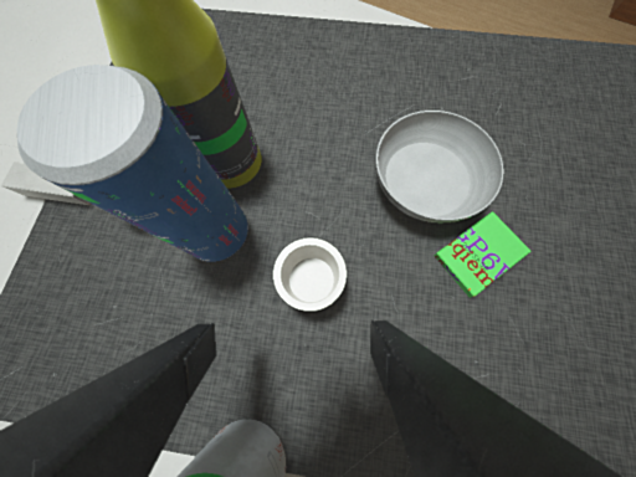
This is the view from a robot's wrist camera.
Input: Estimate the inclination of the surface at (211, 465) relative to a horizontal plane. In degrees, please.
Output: around 90°
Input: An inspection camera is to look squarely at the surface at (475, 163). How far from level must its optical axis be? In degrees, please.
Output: around 37°
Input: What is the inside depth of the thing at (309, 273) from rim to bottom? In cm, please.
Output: around 2.8 cm
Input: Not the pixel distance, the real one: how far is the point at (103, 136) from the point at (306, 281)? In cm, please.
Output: around 14.5 cm
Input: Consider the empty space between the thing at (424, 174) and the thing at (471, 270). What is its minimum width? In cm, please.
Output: around 1.3 cm
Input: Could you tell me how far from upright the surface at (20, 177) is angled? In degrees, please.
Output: around 90°
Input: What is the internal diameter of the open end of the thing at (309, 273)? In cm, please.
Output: around 3.9 cm
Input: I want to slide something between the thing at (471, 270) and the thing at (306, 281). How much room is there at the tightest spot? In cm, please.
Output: around 7.6 cm
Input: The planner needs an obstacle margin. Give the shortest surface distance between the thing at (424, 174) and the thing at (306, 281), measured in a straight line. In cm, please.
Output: around 5.9 cm
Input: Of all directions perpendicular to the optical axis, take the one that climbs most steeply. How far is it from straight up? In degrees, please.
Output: around 73°
